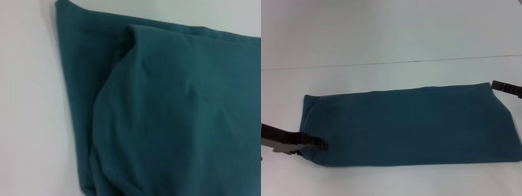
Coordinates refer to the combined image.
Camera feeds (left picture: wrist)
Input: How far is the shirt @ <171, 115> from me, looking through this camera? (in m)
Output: 0.233 meters
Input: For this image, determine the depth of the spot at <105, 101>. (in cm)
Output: 20.6 centimeters
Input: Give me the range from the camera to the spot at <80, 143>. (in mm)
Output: 196 millimeters
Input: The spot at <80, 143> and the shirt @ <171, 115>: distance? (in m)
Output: 0.088 meters
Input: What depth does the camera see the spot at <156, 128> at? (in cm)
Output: 22.3 centimeters
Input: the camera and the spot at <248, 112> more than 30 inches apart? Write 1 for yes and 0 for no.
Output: 0
